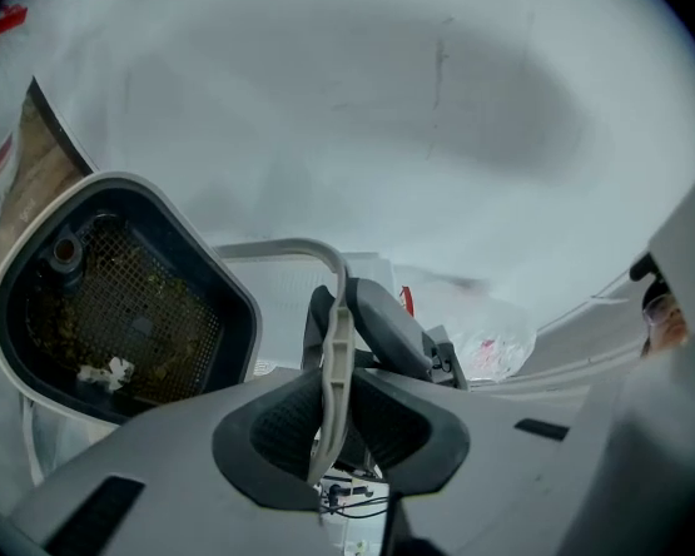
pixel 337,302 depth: 0.118 metres
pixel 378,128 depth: 0.238 metres
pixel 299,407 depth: 0.080 metres
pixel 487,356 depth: 0.466 metres
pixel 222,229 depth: 0.440 metres
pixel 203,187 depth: 0.326 metres
